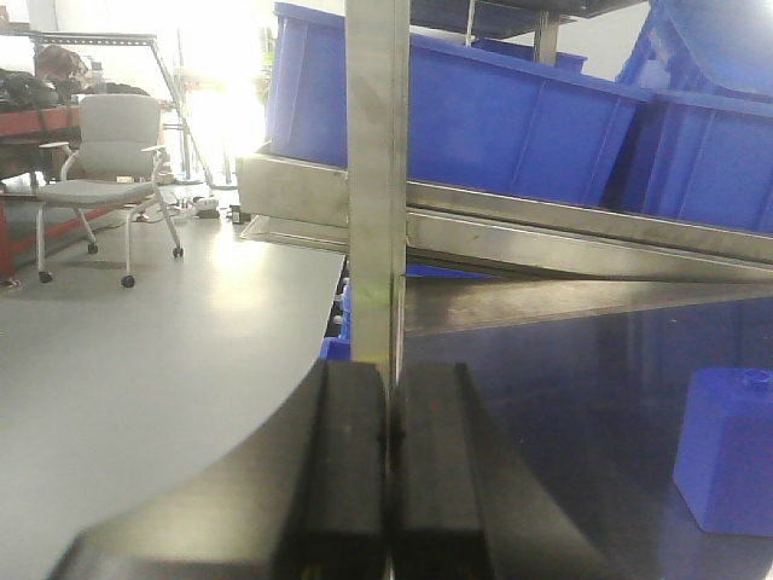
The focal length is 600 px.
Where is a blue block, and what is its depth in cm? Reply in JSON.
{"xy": [732, 452], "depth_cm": 28.2}
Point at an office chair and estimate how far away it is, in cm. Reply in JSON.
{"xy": [109, 168], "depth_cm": 271.7}
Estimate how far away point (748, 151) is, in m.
0.697
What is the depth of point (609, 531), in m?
0.296
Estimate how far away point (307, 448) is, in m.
0.084
